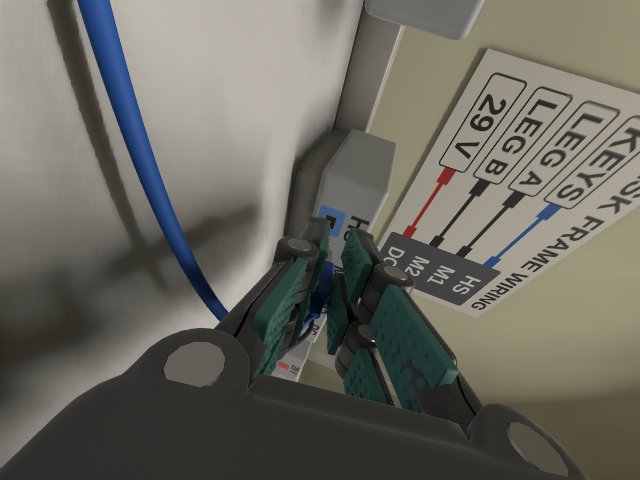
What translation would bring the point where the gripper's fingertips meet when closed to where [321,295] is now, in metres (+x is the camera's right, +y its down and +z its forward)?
(-0.003, 0.013, 0.009)

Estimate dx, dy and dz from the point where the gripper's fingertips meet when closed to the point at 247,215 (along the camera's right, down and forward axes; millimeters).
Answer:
(-47, -33, 10)

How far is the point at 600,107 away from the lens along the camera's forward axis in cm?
29.0

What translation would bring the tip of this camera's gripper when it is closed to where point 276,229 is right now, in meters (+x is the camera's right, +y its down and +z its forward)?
(-0.043, -0.028, 0.081)

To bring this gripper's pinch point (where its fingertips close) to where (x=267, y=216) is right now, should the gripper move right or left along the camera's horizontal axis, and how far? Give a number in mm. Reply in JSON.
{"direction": "left", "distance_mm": 43}

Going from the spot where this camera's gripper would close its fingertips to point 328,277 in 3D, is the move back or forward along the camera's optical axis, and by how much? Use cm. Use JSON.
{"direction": "forward", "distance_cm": 1.8}

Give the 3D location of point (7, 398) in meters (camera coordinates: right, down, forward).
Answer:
(-0.068, 0.034, 0.051)

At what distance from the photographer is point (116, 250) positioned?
0.063 metres

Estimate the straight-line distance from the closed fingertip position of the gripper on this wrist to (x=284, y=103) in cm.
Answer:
9.7

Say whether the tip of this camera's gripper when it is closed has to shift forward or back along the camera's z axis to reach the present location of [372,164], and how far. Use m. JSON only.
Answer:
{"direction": "forward", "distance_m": 0.069}

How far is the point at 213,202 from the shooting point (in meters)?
0.099

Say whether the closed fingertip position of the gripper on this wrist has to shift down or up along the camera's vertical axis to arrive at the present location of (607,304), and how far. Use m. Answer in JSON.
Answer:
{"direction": "down", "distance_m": 0.106}

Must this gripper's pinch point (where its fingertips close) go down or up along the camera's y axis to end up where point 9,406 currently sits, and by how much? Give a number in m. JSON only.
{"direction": "down", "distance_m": 0.018}

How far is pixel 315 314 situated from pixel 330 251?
0.048 m

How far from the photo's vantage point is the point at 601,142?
0.310 m

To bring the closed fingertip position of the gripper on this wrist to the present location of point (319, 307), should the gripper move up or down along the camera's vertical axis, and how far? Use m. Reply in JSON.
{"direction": "down", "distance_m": 0.019}

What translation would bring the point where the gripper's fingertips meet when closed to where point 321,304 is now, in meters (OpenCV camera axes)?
(-0.003, 0.018, 0.009)

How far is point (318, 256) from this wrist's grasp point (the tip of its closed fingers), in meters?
0.037
